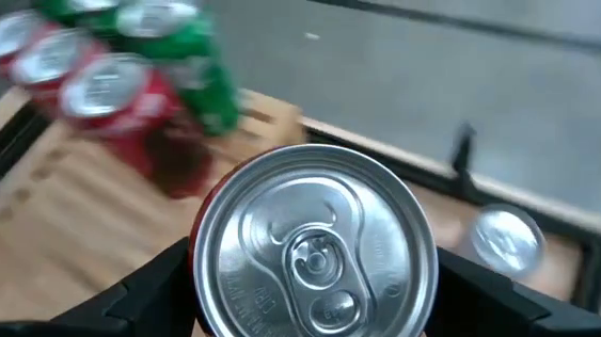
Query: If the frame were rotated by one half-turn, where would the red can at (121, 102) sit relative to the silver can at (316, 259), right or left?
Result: right
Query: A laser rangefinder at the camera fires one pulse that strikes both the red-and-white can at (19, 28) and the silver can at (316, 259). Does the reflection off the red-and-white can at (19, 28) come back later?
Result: yes
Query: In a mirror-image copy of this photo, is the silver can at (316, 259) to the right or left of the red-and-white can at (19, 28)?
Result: left
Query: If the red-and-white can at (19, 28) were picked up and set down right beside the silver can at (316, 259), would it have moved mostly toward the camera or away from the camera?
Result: toward the camera
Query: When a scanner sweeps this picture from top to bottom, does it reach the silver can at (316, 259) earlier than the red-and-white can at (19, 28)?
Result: no
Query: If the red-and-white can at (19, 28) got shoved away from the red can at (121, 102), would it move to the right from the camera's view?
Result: no
